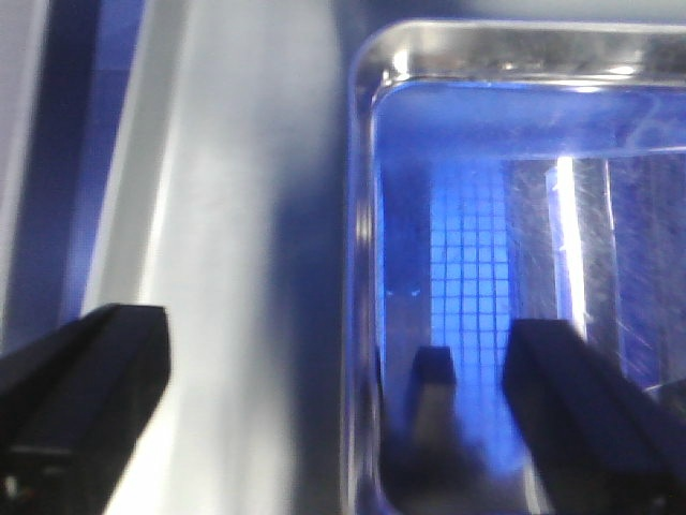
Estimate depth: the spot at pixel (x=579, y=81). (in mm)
191 millimetres
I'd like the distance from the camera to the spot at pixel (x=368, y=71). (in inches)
7.3 inches
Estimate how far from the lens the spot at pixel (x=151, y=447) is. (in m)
0.165 metres
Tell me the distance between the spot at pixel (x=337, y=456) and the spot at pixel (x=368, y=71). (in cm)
12.8 centimetres
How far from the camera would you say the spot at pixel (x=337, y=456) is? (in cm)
16.7 centimetres
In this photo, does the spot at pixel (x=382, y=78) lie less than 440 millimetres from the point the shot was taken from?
yes
